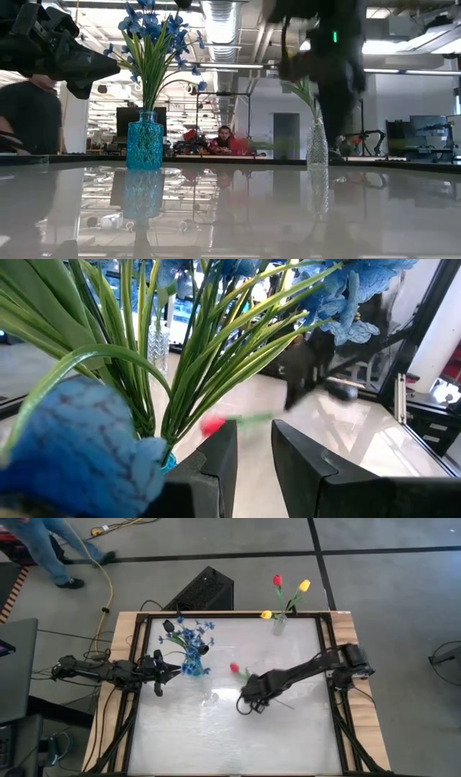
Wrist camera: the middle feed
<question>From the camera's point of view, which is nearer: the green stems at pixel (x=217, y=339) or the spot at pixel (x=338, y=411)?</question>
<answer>the green stems at pixel (x=217, y=339)</answer>
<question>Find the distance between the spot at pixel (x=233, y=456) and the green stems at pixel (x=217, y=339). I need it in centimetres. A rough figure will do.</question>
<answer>7 centimetres</answer>
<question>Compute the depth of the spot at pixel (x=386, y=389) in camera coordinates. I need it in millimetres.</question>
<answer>678 millimetres</answer>
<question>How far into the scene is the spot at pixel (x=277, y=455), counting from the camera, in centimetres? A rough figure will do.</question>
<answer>9 centimetres</answer>
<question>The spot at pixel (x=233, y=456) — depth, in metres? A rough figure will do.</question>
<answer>0.08 metres</answer>
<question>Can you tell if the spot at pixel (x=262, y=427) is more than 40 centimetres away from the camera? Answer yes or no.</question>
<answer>yes</answer>
